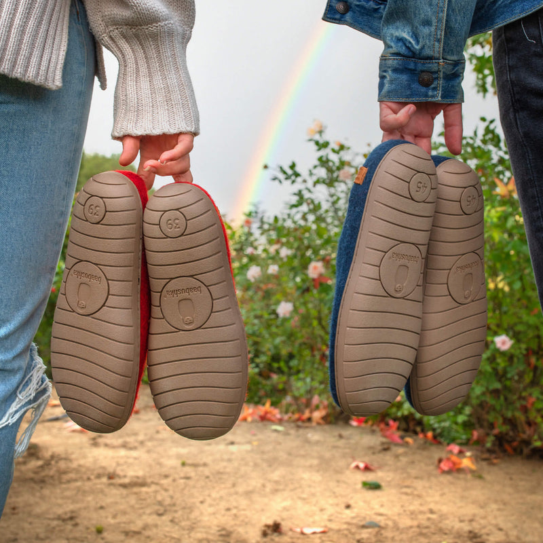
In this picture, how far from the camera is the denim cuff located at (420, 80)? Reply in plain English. 102.1 centimeters from the camera.
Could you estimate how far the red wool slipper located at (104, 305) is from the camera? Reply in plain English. Around 95.4 centimeters.
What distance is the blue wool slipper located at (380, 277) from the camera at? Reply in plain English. Roughly 97.6 centimeters.
